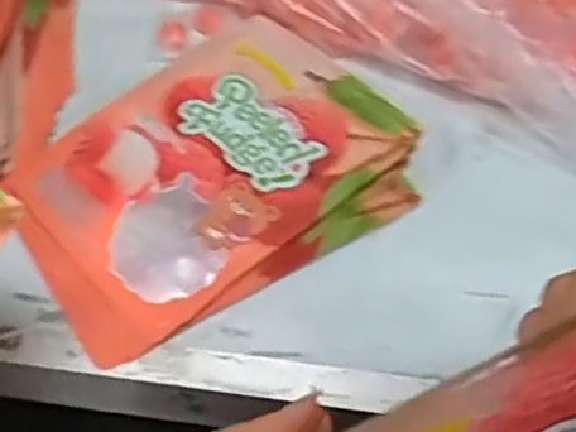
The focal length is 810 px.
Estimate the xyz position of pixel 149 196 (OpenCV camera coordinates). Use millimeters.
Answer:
(-86, -12, 501)

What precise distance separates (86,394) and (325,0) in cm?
31.9

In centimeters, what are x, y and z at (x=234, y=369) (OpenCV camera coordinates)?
(-3.1, 8.8, 46.3)

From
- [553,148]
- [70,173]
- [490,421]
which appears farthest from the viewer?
[553,148]

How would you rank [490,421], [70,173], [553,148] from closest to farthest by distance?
1. [490,421]
2. [70,173]
3. [553,148]

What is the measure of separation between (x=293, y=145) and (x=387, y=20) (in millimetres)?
121

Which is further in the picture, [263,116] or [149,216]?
[263,116]

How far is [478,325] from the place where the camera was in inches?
19.86

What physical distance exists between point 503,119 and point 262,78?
0.555ft

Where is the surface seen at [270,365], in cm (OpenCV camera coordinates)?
(-1.0, 8.5, 46.3)

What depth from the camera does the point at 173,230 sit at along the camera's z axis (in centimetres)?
48.8

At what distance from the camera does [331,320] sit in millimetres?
484

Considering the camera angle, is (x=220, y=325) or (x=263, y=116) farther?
(x=263, y=116)

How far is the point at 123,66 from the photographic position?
0.642 m

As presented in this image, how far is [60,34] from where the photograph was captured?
0.600 meters

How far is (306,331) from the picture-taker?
1.579 ft

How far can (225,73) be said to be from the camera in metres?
0.572

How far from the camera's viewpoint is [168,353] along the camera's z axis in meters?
0.467

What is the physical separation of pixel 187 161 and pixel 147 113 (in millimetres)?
52

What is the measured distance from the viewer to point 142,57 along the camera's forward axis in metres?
0.630

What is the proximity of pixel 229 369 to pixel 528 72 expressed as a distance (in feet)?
0.904

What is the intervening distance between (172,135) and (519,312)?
0.245m

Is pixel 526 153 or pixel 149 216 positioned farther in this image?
pixel 526 153
